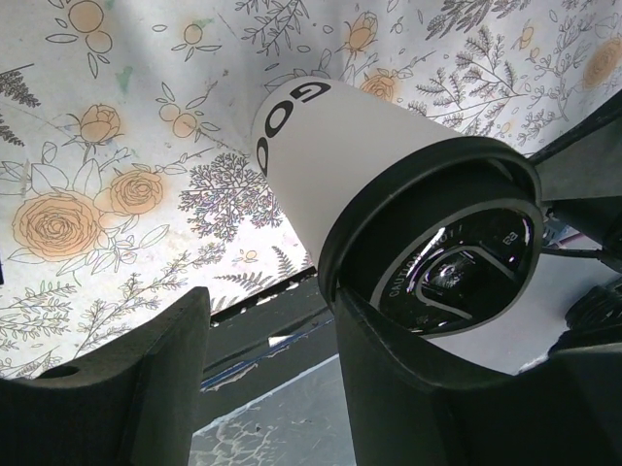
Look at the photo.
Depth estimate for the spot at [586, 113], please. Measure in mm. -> Approx. 380 millimetres
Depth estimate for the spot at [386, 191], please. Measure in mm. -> Approx. 130 millimetres
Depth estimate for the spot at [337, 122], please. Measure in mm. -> Approx. 168 millimetres
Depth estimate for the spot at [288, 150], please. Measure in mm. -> Approx. 180 millimetres
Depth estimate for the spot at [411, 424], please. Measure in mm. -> Approx. 66 millimetres
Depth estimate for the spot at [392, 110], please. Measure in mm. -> Approx. 168 millimetres
